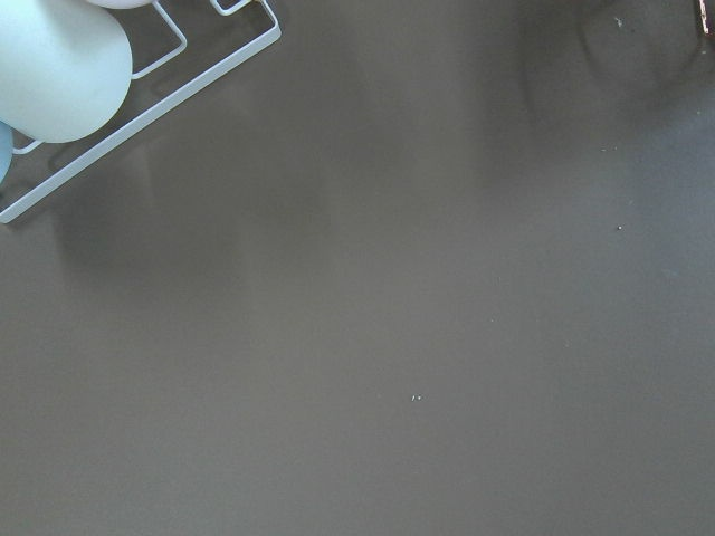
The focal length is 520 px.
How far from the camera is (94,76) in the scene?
0.807 feet

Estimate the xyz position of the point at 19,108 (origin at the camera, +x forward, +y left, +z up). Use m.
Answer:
(0.240, 0.157, 0.075)

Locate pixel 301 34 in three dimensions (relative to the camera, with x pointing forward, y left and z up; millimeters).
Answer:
(351, 38, 160)

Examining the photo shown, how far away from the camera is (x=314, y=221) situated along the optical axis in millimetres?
348

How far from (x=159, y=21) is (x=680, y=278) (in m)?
0.390

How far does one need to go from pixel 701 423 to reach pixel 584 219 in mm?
156

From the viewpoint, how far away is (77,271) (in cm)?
34.8

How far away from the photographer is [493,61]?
34.9 centimetres

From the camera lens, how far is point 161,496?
1.129 ft

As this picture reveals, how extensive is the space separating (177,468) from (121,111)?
0.242m

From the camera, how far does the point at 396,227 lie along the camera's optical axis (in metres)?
0.348

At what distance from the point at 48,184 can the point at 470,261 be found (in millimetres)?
286

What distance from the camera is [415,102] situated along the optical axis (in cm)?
34.9

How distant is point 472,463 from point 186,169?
0.274 meters

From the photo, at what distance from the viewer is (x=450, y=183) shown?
0.348 metres

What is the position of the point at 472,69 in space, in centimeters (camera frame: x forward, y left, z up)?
(34.9, -7.7, 13.5)

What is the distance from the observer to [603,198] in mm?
347

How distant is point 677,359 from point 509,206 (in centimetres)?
15.0
